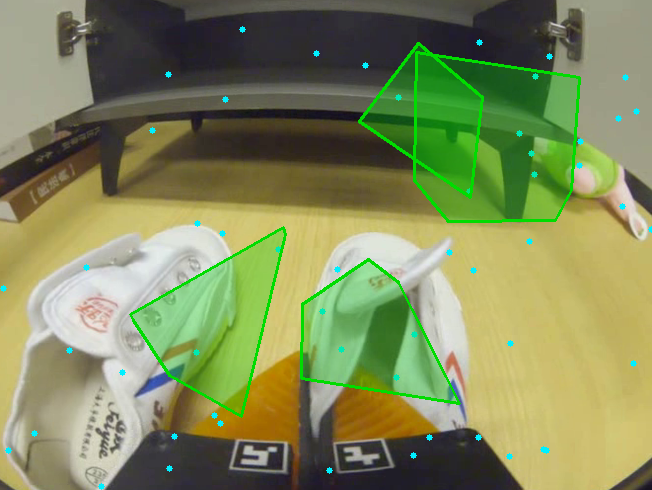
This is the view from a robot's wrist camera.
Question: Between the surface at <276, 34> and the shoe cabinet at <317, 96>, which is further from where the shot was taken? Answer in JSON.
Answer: {"answer": "surface at <276, 34>"}

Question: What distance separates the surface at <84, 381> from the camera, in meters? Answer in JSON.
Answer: {"answer_m": 0.110}

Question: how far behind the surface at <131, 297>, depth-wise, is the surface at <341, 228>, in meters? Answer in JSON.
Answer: {"answer_m": 0.168}

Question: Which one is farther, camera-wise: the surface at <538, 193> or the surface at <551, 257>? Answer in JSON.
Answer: {"answer": "surface at <538, 193>"}

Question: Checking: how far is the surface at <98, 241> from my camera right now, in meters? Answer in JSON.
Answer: {"answer_m": 0.238}

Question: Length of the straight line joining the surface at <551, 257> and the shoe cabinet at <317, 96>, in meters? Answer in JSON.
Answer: {"answer_m": 0.282}

